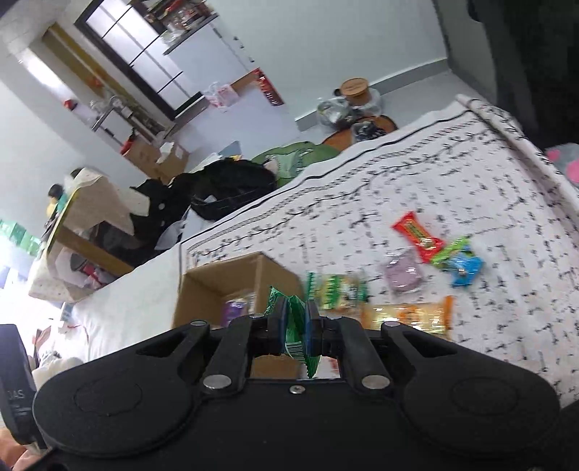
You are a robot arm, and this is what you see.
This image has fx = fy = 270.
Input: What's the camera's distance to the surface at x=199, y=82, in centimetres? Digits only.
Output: 212.0
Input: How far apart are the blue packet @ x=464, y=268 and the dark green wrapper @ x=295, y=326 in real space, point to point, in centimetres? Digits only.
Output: 20.9
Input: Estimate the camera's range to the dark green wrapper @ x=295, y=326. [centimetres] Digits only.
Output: 13.5
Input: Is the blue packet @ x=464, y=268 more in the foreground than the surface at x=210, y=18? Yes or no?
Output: Yes.
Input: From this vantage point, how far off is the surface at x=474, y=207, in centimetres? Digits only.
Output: 28.8
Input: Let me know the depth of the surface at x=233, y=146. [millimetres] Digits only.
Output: 1677
